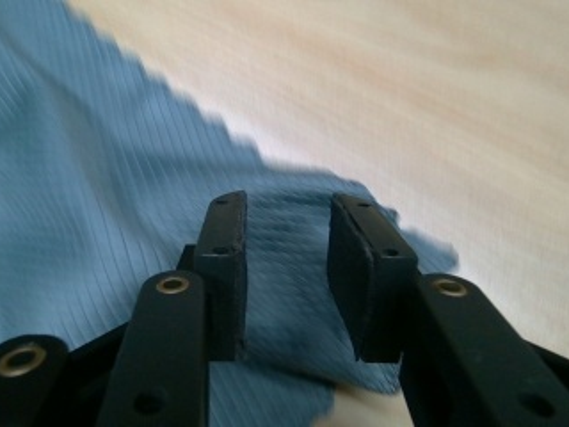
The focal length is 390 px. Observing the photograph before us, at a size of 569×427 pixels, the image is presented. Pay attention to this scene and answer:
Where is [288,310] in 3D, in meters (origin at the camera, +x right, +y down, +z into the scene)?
(0.001, 0.023, 0.094)

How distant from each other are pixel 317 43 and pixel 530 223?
3.87 inches

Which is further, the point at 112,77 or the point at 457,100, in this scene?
the point at 457,100

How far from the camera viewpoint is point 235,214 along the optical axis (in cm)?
8.6

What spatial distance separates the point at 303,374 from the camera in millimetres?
92

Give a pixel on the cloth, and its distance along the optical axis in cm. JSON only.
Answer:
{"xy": [15, 203], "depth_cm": 9.6}

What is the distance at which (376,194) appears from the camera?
13.1 cm

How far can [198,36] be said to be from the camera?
14.4 centimetres

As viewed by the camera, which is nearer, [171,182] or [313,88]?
[171,182]

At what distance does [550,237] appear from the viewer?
133 millimetres

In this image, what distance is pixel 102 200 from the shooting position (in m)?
0.097

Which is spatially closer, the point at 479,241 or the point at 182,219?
the point at 182,219

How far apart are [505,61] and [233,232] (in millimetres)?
137

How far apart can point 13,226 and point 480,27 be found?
17.8 cm

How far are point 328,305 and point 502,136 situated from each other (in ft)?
0.317

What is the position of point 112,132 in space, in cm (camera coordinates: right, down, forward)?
(-5.0, -2.3, 10.9)

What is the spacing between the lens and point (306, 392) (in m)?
0.090

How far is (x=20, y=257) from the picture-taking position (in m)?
0.093
